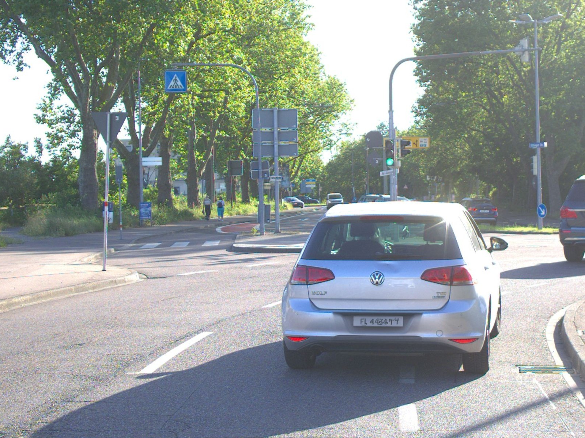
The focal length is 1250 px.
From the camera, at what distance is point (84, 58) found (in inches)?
2255

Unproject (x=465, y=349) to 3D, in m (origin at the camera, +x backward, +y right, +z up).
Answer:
(-9.70, 1.34, -1.01)

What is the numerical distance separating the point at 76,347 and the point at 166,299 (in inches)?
255

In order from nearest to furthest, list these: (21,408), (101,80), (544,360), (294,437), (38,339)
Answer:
1. (294,437)
2. (21,408)
3. (544,360)
4. (38,339)
5. (101,80)

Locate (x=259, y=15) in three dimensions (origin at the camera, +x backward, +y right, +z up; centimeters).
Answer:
(-5614, -146, 906)

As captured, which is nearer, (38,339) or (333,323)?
(333,323)

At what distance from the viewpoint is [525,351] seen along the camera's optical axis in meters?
12.2

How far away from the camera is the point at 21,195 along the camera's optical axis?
2515 inches

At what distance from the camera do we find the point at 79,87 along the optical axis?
59831mm

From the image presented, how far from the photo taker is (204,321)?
15.0 m

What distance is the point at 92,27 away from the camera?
61032 mm

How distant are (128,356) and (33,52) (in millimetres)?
62593

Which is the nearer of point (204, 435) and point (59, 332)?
point (204, 435)

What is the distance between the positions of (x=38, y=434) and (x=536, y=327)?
7516mm

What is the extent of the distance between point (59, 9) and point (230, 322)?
38.4 metres

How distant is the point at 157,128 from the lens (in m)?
70.4

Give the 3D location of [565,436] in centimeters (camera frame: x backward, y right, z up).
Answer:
(-812, 177, -140)

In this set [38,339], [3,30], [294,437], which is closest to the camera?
[294,437]

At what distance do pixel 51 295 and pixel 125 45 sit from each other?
40.7 meters

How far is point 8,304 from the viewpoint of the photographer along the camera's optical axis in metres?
17.8

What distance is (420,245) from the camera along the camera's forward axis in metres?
10.0

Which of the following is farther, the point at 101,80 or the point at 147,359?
the point at 101,80

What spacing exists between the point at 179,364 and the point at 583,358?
3.63 m
